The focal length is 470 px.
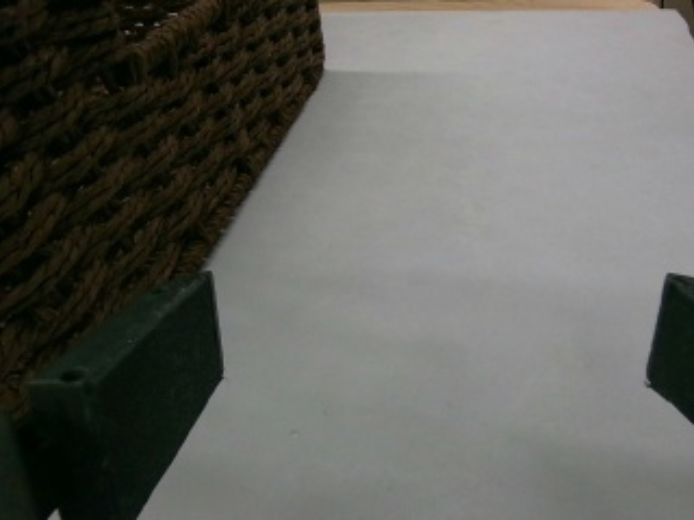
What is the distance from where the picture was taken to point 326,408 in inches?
5.74

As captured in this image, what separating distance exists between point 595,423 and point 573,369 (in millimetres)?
18

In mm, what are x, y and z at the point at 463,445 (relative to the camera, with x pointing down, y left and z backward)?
(53, -33, -131)

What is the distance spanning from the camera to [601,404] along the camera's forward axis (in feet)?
0.434

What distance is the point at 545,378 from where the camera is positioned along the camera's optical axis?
141 mm

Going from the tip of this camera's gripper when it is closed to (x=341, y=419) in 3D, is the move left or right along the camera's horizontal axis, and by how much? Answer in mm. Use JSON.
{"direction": "left", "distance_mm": 21}

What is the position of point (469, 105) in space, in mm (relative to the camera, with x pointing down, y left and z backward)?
(-91, -73, -272)

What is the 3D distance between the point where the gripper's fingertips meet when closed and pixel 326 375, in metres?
0.059

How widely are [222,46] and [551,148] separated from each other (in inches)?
6.34

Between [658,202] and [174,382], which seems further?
[658,202]

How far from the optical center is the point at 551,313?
0.158 meters

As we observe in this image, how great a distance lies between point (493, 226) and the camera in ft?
0.639

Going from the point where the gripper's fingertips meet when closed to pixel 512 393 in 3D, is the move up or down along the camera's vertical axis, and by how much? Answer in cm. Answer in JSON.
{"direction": "down", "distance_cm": 3.4}

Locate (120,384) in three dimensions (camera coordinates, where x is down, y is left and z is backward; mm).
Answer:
(17, 30, -65)

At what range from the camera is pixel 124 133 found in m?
0.155

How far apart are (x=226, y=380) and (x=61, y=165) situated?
7.9cm

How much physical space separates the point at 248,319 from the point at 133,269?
0.042m

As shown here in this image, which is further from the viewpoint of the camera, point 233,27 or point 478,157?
point 478,157

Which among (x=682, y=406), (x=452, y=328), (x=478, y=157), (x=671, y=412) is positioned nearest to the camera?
(x=682, y=406)

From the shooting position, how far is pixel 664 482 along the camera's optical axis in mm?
115

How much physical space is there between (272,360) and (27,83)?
0.102 metres

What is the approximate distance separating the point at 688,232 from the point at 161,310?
194 millimetres

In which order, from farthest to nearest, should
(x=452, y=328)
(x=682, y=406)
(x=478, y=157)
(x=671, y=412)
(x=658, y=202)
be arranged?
(x=478, y=157), (x=658, y=202), (x=452, y=328), (x=671, y=412), (x=682, y=406)

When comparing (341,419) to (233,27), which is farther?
(233,27)

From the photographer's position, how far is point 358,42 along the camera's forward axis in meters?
0.368

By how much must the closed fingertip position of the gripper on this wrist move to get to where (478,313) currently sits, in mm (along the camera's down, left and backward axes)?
(12, -27, -52)

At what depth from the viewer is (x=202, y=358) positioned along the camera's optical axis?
87 mm
